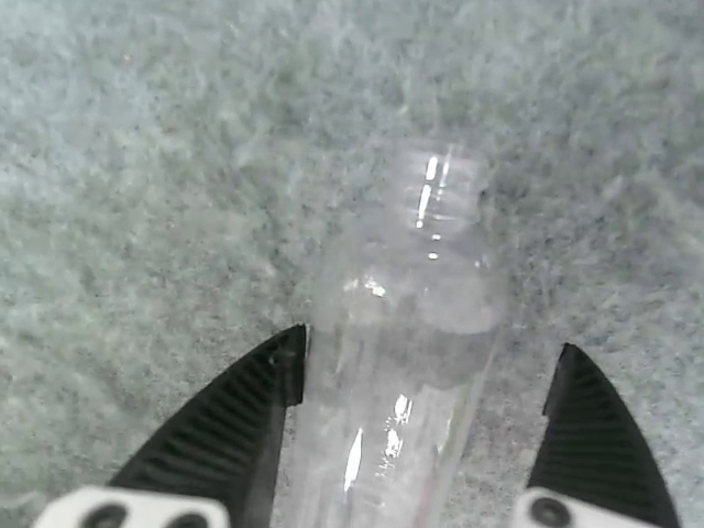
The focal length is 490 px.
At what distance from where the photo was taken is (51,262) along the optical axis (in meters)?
0.136

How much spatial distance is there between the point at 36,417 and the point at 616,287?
179mm

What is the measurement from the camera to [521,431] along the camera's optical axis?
15.6 centimetres

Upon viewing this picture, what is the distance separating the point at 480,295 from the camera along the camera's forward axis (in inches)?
5.02

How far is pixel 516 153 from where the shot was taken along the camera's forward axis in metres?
0.120

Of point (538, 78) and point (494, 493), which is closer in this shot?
point (538, 78)

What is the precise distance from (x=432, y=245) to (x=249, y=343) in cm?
6.2

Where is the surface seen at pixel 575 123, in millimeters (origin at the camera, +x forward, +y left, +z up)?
(117, -50, 33)

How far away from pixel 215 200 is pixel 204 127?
0.018 meters

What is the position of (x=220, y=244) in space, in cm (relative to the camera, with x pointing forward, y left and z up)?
(13.2, 3.8, 0.5)

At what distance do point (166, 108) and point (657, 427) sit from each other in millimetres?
167

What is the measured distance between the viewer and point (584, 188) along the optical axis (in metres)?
0.123

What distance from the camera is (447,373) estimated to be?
134mm

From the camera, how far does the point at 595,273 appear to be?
0.132 m

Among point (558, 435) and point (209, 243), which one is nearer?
point (558, 435)

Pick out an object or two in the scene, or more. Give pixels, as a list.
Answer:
- clear bottle [407,364]

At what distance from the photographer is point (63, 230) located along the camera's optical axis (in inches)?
5.21
